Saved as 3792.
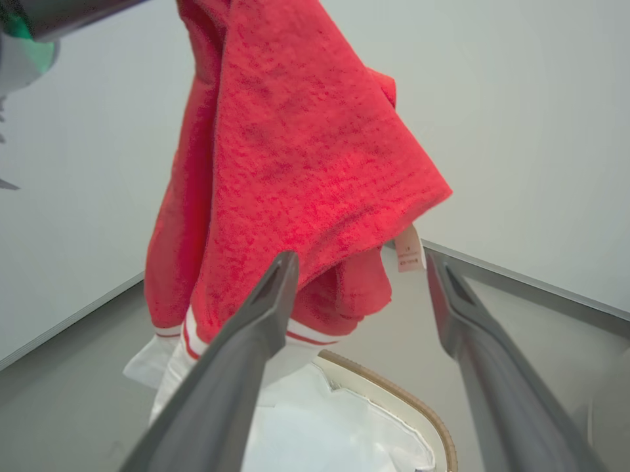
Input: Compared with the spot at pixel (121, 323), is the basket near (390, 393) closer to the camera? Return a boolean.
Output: true
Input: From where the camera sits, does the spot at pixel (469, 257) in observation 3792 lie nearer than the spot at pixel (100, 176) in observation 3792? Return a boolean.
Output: false
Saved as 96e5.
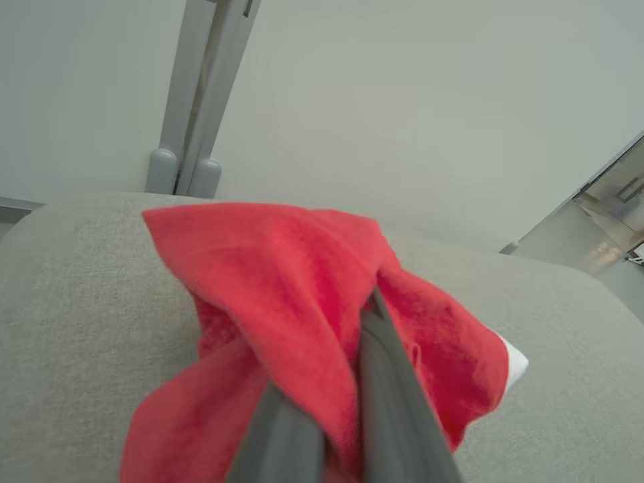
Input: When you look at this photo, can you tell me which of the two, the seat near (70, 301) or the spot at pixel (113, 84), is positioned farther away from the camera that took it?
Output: the spot at pixel (113, 84)
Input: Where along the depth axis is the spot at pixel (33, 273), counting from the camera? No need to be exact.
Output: 224 mm
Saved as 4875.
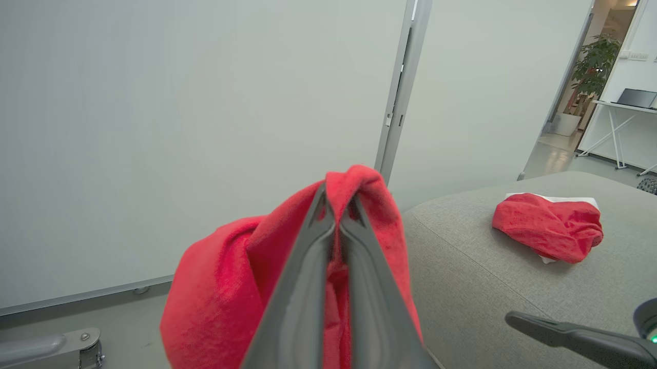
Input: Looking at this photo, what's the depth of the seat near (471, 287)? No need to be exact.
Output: 417 mm
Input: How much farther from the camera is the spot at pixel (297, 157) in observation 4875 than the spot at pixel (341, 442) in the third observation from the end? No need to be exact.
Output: 237 mm
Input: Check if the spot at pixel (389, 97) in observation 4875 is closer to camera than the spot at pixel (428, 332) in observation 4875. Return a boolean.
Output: false
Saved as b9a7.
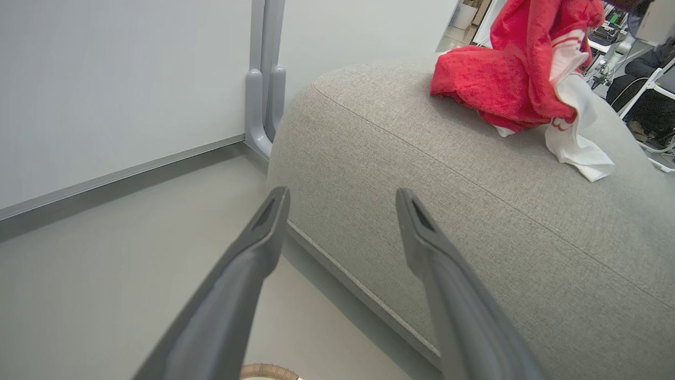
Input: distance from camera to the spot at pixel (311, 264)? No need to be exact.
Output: 529 mm
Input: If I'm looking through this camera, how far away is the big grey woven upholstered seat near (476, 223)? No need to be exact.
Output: 264 mm
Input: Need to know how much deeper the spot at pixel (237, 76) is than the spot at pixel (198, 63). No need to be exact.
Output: 78 mm
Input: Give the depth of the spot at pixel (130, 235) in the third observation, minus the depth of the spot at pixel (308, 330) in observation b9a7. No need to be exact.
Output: 97 mm
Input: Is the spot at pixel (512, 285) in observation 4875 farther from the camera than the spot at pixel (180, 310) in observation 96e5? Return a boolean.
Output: true
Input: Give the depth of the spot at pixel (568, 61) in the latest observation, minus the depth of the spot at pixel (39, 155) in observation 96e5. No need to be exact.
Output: -247 mm
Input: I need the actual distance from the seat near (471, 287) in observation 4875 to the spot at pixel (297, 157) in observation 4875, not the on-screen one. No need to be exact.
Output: 466 mm
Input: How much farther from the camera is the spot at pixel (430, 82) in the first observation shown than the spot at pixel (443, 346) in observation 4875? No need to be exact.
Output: 112 mm
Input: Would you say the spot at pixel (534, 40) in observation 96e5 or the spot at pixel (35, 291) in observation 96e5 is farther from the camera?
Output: the spot at pixel (534, 40) in observation 96e5
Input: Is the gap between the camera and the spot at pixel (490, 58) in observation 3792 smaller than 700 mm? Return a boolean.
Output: true
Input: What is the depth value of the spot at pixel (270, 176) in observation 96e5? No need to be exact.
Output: 638 mm
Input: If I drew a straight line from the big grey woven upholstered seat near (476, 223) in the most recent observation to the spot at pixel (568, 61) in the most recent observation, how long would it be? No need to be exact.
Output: 183 mm
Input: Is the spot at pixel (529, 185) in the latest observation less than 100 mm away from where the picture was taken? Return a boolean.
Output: false
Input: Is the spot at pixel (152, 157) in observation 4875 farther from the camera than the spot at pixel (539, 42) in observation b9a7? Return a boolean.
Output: true
